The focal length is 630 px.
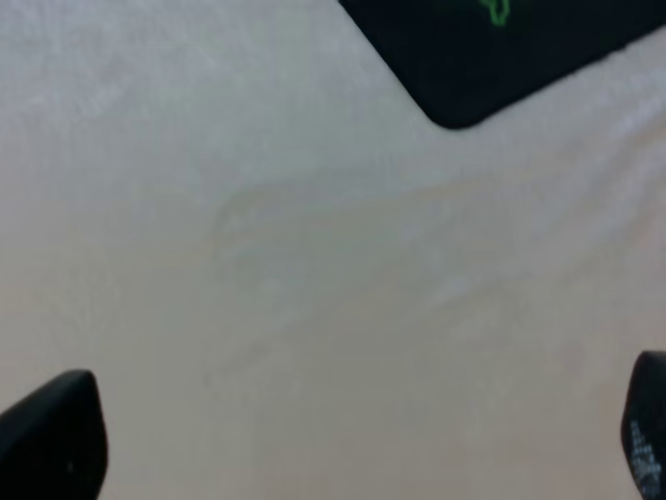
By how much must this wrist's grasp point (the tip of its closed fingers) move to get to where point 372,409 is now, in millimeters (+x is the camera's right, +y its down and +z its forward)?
(14, 52, 207)

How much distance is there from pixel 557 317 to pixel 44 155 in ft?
1.05

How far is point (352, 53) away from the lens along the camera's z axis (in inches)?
16.77

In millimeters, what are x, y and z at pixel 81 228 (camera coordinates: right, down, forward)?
(-152, -15, 374)

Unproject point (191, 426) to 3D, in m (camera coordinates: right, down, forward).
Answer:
(-0.076, 0.089, 0.328)

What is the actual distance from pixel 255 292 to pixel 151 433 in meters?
0.09

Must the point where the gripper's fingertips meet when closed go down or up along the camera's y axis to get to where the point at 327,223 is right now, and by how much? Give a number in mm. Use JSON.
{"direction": "up", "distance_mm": 48}

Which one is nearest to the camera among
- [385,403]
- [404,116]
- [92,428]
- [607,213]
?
[92,428]

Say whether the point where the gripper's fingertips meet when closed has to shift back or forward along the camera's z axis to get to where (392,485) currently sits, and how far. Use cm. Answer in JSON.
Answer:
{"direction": "forward", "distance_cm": 19.2}

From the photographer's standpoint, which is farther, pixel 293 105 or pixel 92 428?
pixel 293 105

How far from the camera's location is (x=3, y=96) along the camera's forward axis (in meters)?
0.41

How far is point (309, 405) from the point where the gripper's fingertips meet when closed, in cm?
21.5

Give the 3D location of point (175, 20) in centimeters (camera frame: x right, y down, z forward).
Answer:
(-11.3, -16.0, 43.8)

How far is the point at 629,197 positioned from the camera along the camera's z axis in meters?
0.38

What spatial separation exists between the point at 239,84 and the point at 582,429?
29.1cm

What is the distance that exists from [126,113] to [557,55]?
0.932ft

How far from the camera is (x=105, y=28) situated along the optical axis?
0.43 metres

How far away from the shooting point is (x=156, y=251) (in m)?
0.37

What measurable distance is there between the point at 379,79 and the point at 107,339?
23.3cm

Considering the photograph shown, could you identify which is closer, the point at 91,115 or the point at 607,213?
the point at 607,213

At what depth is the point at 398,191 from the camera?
38.4 cm

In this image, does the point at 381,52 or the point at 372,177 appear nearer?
the point at 372,177

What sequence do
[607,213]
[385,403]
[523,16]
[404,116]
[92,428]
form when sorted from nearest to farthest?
[92,428] < [385,403] < [607,213] < [404,116] < [523,16]

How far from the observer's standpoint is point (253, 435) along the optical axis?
0.33 m

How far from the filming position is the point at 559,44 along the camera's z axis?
0.43 m

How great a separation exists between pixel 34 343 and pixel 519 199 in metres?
0.29

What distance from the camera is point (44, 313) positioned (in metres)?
0.35
